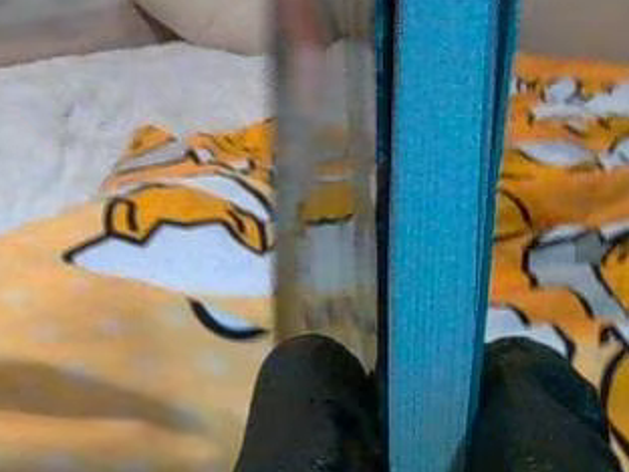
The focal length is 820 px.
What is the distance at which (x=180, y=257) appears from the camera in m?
0.471

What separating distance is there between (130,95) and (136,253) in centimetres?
77.1

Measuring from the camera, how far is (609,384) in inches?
15.14

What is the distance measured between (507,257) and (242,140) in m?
0.414

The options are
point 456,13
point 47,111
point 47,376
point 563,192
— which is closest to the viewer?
point 456,13

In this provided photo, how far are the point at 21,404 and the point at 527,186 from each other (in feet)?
1.486

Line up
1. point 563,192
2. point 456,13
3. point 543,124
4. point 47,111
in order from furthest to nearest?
point 47,111 > point 543,124 > point 563,192 > point 456,13

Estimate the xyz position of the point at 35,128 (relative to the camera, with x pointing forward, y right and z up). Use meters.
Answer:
(1.027, -0.340, 0.129)

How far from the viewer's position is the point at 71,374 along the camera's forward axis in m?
0.297

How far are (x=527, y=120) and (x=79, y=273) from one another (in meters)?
0.697

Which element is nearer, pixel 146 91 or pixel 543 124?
pixel 543 124

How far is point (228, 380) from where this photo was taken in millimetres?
310

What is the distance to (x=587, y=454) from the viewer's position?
0.221 ft

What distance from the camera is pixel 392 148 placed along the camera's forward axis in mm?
73

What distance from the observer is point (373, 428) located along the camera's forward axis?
0.074m

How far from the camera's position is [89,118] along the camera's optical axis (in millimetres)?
1077

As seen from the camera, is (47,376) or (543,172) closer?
(47,376)

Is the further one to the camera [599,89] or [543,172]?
[599,89]

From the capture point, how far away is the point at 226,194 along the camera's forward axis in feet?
1.822

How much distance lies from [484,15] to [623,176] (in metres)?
0.645

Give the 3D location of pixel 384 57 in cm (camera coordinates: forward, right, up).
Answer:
(7.3, 0.6, 1.5)

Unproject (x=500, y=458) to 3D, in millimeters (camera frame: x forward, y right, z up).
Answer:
(69, 16, -19)

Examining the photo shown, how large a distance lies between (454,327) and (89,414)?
0.245 metres
